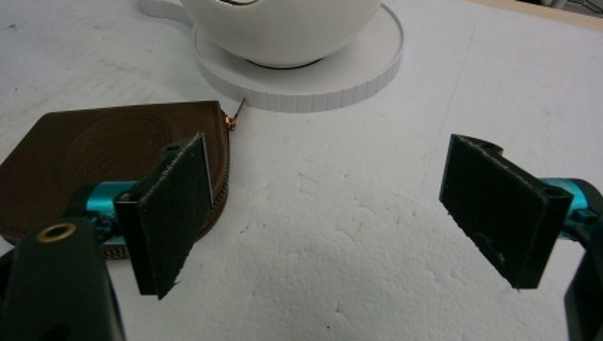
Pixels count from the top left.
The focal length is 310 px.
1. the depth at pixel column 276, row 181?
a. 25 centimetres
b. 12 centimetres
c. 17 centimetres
c
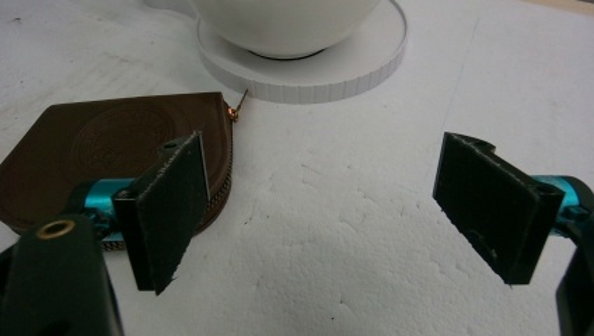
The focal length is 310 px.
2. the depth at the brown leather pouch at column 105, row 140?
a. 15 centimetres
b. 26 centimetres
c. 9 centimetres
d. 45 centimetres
a
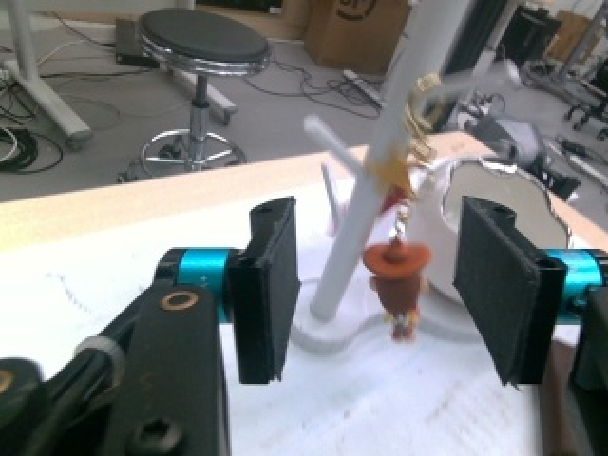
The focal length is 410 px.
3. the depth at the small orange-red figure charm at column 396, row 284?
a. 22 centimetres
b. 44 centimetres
a
